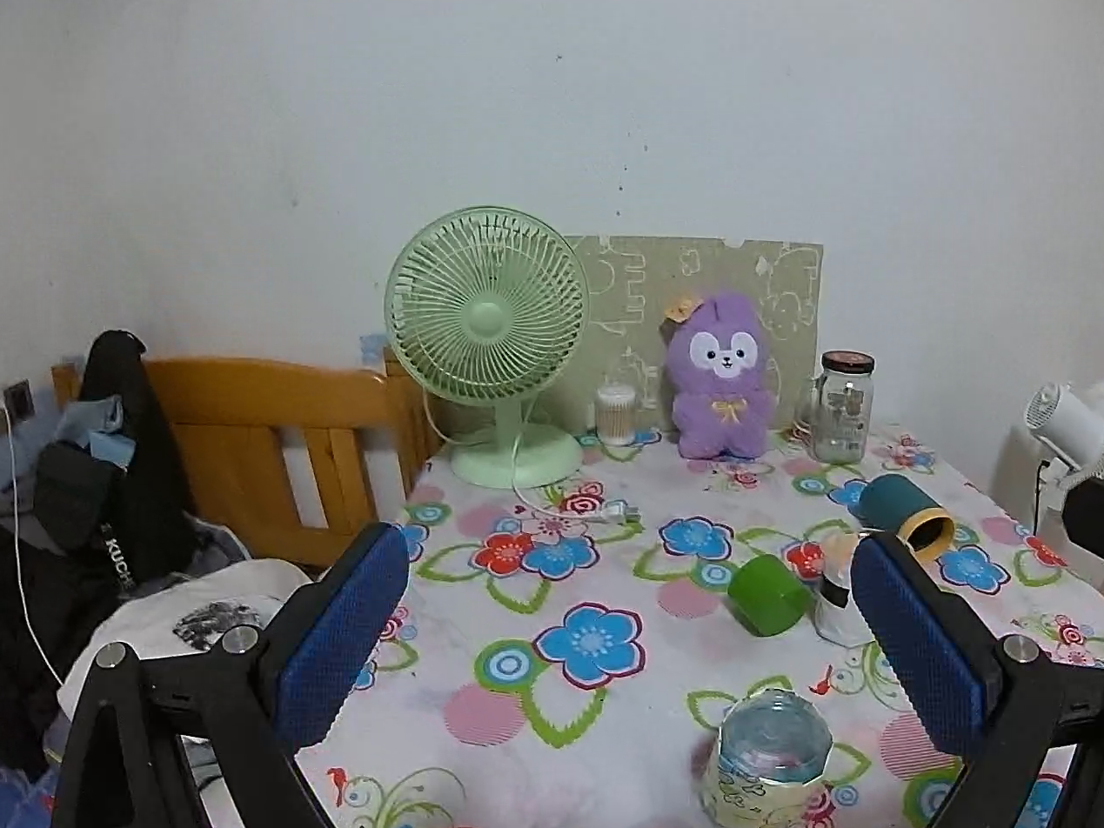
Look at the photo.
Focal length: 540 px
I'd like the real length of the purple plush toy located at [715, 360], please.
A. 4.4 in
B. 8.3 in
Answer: B
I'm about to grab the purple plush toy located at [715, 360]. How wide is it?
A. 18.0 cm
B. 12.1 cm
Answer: B
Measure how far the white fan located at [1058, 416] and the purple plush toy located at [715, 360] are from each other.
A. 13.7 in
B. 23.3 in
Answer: B
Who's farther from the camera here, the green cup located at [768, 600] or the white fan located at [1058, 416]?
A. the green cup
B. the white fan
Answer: B
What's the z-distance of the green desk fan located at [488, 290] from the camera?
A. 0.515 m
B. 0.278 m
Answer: A
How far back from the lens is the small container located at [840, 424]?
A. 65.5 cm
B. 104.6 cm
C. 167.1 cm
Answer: A
